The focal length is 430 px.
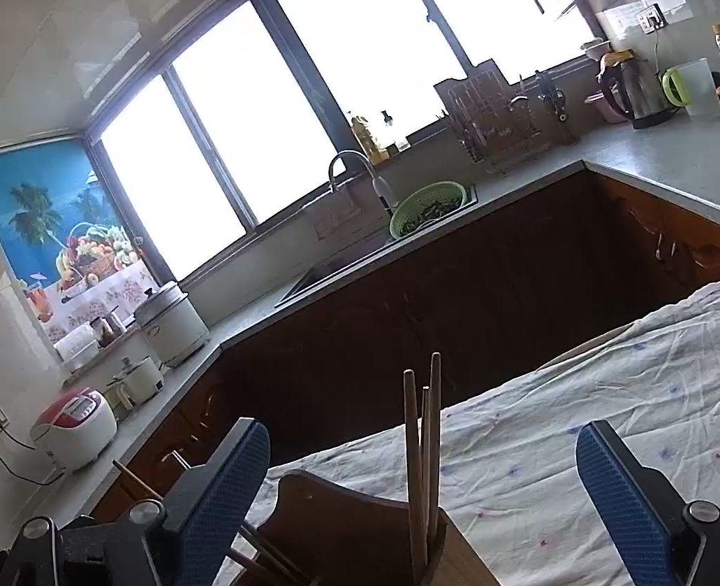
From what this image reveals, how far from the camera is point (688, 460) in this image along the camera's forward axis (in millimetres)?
243

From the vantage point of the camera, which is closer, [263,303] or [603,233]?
[603,233]

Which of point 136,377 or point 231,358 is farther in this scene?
point 231,358

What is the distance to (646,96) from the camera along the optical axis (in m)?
0.99

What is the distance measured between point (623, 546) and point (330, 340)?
1417 mm

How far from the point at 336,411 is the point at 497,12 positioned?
1846 millimetres

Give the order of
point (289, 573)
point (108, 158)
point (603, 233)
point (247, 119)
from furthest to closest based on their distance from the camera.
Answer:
point (108, 158)
point (247, 119)
point (603, 233)
point (289, 573)

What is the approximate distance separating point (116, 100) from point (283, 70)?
1.07 metres

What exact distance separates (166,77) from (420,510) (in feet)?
8.15

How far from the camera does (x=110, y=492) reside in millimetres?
925

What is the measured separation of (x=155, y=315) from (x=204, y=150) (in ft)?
3.11

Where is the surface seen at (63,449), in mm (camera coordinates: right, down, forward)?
(-950, 470, 1050)

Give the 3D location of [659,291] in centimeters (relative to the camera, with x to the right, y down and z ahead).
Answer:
(72.5, -0.9, 86.7)

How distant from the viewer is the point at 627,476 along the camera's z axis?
75 millimetres

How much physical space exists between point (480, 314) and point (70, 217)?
2.09 m

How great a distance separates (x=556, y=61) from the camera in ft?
5.14

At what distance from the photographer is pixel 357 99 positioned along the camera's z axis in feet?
6.14

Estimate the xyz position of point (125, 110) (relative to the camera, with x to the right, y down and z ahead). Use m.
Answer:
(-1.425, -1.069, 2.116)

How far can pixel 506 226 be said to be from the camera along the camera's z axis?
1.20 m

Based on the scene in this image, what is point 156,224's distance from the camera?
2.34m

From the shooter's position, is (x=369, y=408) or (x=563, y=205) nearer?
(x=563, y=205)

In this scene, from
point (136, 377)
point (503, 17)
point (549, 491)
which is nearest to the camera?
point (549, 491)

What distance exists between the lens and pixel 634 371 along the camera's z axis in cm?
36.4
